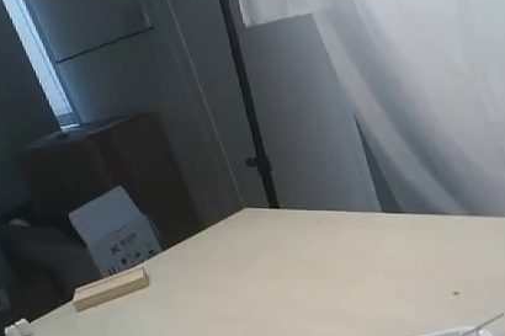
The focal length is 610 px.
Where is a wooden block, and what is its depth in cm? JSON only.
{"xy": [97, 293], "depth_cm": 93.9}
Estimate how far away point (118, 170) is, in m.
1.947
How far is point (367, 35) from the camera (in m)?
1.118
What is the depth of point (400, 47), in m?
1.060
